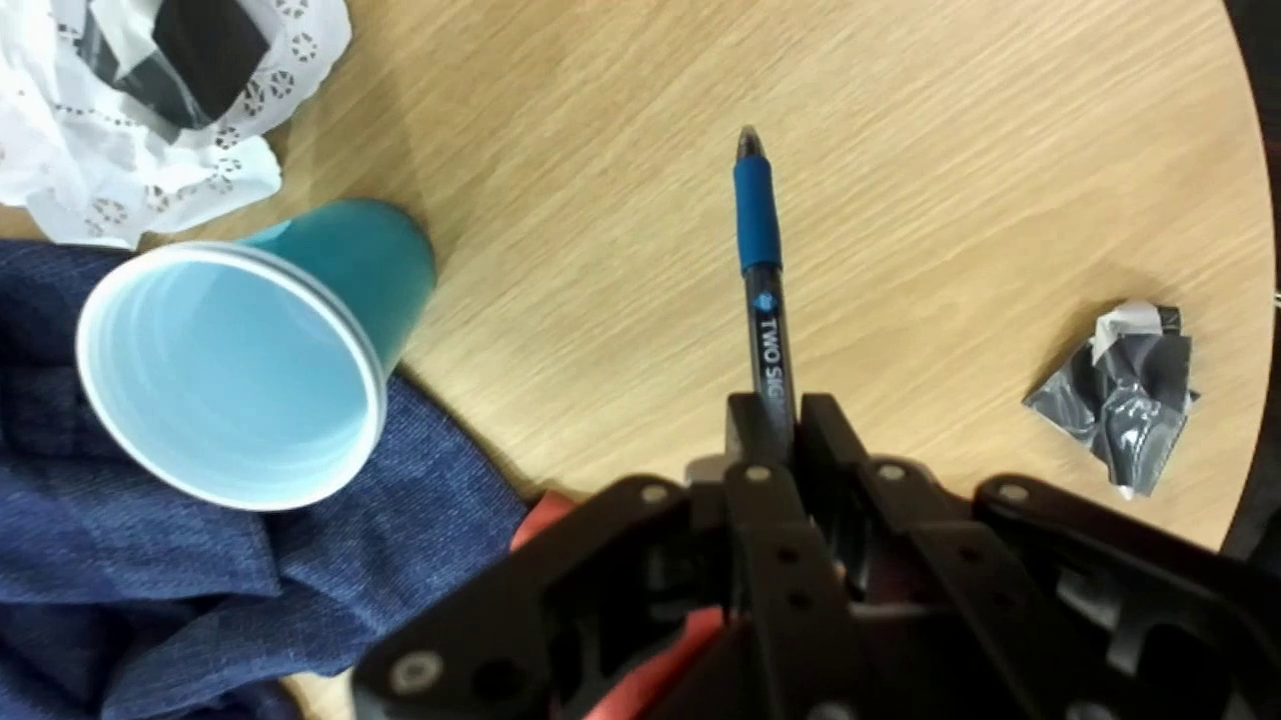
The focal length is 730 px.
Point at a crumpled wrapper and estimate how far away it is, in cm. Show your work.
Location: (1121, 396)
Endpoints: (1086, 447), (1187, 336)
Apparent size = √((1187 - 1086)² + (447 - 336)²) = 150 px
Physical size ≈ 6.6 cm
Distance from the camera = focal length · physical size / apparent size = 730 · 6.6 / 150 = 32.1 cm
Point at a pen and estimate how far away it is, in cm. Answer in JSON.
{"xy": [763, 289], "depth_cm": 17.2}
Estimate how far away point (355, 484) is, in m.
0.41
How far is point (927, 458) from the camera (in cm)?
40.0
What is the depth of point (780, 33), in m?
0.30
